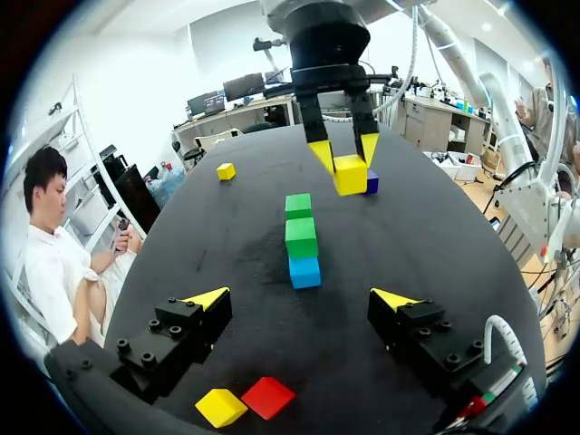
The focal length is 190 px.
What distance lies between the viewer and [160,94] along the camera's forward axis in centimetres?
169.6

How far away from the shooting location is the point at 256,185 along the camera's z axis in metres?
0.388

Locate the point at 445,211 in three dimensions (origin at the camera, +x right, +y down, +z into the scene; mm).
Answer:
(249, -17, 255)

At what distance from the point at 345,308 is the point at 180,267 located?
24.2 centimetres

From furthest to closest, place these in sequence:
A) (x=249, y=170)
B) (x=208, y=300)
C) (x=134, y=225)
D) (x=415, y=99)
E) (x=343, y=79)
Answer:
(x=415, y=99) > (x=134, y=225) > (x=249, y=170) > (x=343, y=79) > (x=208, y=300)

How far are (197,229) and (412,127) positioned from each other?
219.7 centimetres

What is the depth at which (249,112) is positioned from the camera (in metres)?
2.479

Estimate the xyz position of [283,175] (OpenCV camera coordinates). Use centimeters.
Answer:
(-3.4, -10.0, 40.1)

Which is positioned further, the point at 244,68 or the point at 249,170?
the point at 244,68

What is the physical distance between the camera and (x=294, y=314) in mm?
185

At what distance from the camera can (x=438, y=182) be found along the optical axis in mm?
316

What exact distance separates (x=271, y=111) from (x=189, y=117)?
48.82 inches

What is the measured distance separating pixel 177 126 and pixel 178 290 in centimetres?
292.1

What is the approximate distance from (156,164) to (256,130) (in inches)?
58.55

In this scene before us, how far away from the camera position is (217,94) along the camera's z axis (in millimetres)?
2181

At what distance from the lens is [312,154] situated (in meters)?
0.463

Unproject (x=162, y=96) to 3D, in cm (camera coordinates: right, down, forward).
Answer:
(-195.0, -179.2, 175.0)

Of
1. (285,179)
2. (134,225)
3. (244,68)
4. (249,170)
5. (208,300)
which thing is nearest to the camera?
(208,300)

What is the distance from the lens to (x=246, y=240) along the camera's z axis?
0.274 m

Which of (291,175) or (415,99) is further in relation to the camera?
(415,99)

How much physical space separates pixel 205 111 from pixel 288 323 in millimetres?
3031

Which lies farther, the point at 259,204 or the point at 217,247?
the point at 259,204

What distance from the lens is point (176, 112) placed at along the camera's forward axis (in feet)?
6.973
